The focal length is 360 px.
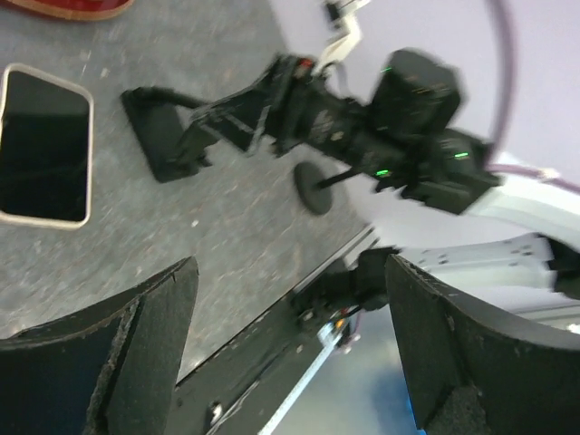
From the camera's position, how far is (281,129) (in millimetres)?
334

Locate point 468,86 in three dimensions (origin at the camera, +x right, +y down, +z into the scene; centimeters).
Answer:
(34.5, -26.4, 70.2)

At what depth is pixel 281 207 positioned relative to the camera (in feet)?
1.992

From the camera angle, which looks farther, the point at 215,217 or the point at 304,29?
the point at 304,29

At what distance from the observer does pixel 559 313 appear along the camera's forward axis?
0.742m

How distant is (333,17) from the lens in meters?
0.310

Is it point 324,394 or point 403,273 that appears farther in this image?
point 324,394

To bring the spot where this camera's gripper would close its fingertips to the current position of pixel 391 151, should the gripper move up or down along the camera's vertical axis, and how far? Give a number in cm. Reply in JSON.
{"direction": "up", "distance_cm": 8.0}

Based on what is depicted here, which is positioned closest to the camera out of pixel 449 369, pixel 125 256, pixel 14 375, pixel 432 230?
pixel 14 375

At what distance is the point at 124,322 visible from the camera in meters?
0.085

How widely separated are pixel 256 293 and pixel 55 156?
290 mm

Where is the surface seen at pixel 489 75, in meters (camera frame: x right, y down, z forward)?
(0.376, -0.277, 0.679)

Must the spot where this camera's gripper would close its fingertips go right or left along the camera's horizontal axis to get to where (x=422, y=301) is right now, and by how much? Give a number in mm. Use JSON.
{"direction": "right", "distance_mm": 39}

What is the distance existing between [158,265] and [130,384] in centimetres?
32.3

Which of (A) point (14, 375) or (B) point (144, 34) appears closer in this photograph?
(A) point (14, 375)

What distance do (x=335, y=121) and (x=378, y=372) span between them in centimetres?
55.6

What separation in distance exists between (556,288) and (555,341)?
47.9 centimetres

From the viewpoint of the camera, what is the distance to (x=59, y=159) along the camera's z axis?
32.9 centimetres

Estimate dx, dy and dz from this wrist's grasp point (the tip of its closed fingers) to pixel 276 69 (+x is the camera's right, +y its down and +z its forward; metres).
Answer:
(-0.014, -0.147, 0.154)

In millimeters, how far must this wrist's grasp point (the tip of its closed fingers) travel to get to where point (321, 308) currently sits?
456

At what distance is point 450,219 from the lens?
791 millimetres

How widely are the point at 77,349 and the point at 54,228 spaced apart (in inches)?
12.13

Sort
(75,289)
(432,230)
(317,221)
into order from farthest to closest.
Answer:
1. (432,230)
2. (317,221)
3. (75,289)

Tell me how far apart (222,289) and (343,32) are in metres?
0.321

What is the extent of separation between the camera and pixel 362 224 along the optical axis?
2.833 ft

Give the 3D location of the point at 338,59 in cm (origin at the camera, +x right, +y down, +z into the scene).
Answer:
(4.1, -15.1, 33.5)

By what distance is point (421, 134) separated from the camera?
0.308 meters
